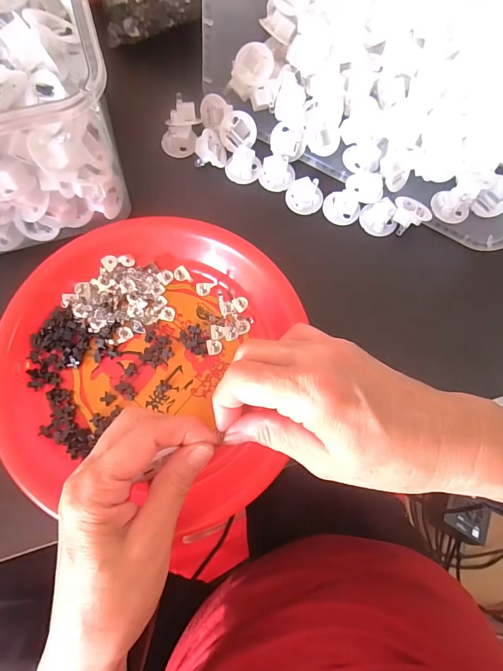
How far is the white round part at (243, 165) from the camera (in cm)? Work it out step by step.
Opposite edges: (252, 149), (236, 183)
True size ~ 3.4 cm
Apparent size = sqrt((252 - 236)**2 + (183 - 149)**2) = 38 px
Focal length ~ 370 px
Distance from the camera = focal length * true size / apparent size = 370 * 3.4 / 38 = 33.1 cm
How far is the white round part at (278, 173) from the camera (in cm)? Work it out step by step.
Opposite edges: (276, 155), (276, 192)
True size ~ 3.4 cm
Apparent size = 192 - 155 = 37 px
Distance from the camera = focal length * true size / apparent size = 370 * 3.4 / 37 = 34.0 cm
